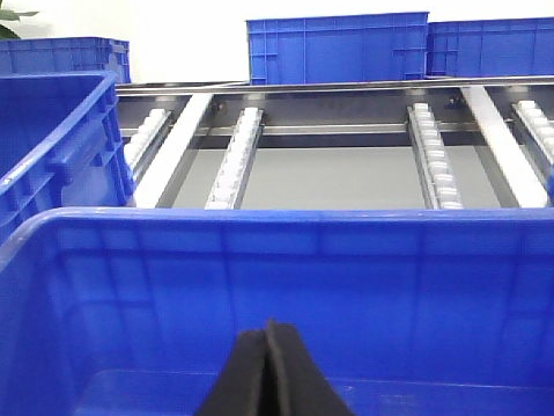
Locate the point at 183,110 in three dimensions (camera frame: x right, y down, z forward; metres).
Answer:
(-0.165, -0.170, 0.996)

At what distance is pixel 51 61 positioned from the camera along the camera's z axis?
1.80m

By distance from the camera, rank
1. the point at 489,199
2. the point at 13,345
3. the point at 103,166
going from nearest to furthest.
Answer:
1. the point at 13,345
2. the point at 103,166
3. the point at 489,199

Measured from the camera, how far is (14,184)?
0.47 meters

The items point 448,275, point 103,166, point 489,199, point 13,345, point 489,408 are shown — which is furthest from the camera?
point 489,199

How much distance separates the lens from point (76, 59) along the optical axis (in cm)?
181.2

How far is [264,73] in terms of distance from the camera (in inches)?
55.17

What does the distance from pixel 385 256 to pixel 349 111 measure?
2.244 feet

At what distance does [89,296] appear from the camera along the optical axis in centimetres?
44.9

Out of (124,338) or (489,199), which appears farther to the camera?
(489,199)

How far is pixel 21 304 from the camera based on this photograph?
382 mm

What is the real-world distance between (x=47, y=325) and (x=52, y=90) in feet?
1.30

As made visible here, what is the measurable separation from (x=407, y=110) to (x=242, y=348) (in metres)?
0.98

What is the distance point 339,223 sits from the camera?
0.39 meters

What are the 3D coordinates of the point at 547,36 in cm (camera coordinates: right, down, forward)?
(75.2, -47.6, 163.5)

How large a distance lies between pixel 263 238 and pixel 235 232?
0.80 inches

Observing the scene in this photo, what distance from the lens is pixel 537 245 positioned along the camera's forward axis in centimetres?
38.9

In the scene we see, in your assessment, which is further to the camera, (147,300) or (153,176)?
(153,176)

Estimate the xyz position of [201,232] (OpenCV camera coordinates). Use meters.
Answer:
(-0.054, 0.017, 0.406)

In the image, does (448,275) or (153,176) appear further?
(153,176)

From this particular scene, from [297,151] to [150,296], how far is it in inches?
24.71

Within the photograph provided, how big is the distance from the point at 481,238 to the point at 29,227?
315 mm

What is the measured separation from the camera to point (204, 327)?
45.6cm
